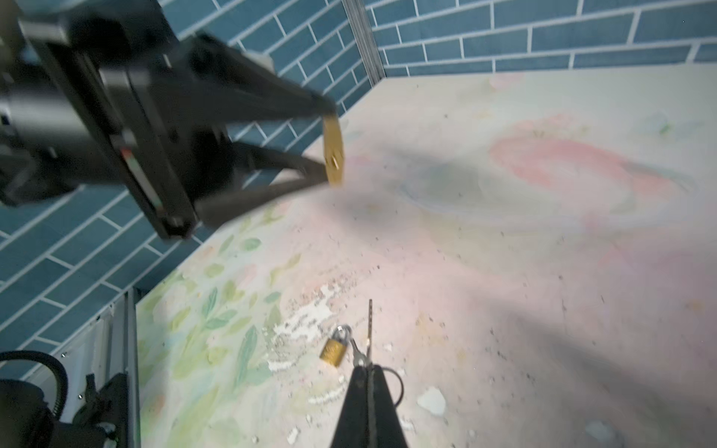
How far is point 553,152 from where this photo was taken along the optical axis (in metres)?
0.295

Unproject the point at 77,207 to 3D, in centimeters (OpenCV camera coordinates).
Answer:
(-47.6, -4.2, 41.8)

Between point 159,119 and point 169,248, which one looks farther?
point 169,248

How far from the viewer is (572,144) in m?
0.290

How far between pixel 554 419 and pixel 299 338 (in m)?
0.228

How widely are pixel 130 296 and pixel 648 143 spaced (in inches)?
31.46

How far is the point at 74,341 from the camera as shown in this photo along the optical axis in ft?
1.527

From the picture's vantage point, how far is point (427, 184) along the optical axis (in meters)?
0.345

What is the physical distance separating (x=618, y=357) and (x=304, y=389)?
249 mm

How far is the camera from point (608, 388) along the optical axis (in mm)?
164

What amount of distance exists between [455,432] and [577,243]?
182 mm

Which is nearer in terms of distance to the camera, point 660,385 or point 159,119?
point 159,119

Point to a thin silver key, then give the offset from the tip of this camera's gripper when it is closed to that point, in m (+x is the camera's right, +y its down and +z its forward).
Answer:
(370, 322), offset (0.007, 0.033, 0.163)

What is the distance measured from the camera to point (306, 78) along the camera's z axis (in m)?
0.584

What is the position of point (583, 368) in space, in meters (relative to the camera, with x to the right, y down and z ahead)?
(0.151, 0.086, 0.174)

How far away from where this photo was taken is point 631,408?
0.507 feet

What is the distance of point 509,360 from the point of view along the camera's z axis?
0.193 metres

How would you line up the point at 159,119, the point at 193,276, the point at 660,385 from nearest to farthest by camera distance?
1. the point at 159,119
2. the point at 660,385
3. the point at 193,276
